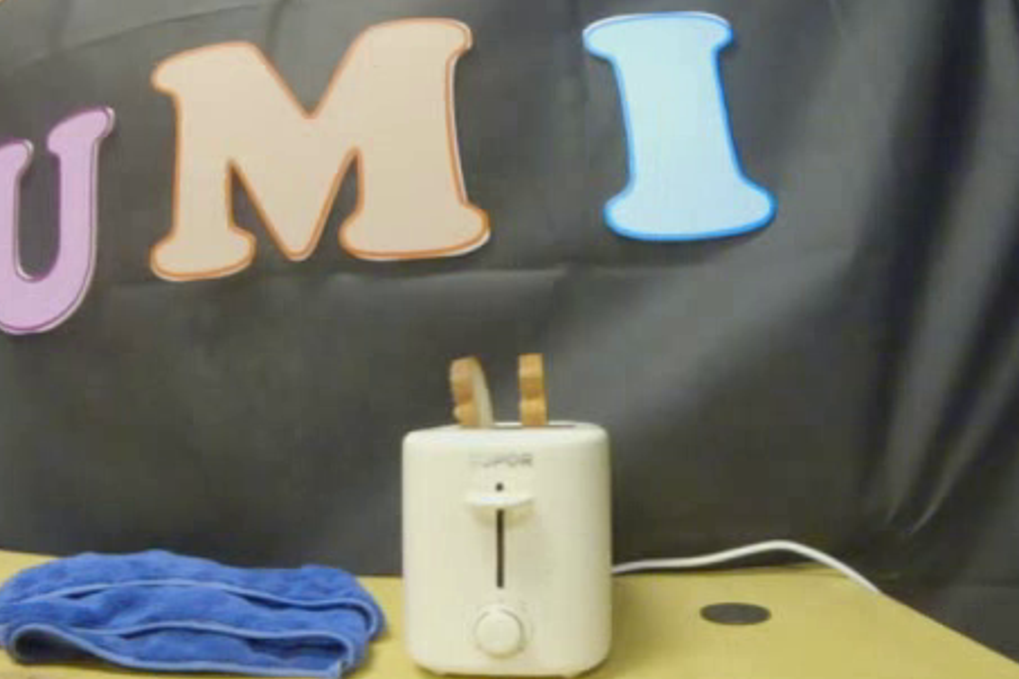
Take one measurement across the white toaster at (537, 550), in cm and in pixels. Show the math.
Real size ≈ 13.0 cm
Edge pixels: (403, 550), (610, 550)
Apparent size = 610 - 403 = 207 px
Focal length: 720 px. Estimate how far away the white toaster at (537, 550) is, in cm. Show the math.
Distance = focal length · real size / apparent size = 720 · 13.0 / 207 = 45.2 cm
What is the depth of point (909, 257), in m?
0.61
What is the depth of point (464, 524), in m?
0.43
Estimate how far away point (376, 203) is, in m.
0.79
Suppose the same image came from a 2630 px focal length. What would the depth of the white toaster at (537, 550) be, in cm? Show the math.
Distance = focal length · real size / apparent size = 2630 · 13.0 / 207 = 165.2 cm
